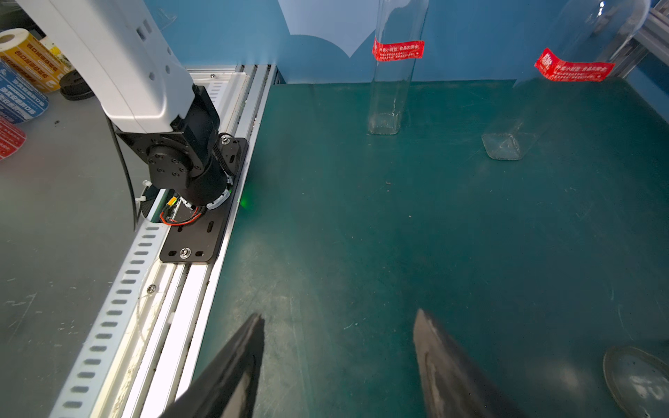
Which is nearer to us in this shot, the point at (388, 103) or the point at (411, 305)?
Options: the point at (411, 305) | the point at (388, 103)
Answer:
the point at (411, 305)
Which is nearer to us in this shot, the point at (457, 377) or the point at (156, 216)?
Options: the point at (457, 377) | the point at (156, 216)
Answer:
the point at (457, 377)
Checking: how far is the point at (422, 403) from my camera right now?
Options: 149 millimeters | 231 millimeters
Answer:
231 millimeters
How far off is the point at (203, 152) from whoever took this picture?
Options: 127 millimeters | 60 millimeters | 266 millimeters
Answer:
266 millimeters
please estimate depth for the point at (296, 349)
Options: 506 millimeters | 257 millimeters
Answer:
257 millimeters
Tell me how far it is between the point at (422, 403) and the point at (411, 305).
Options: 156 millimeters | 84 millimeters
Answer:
84 millimeters
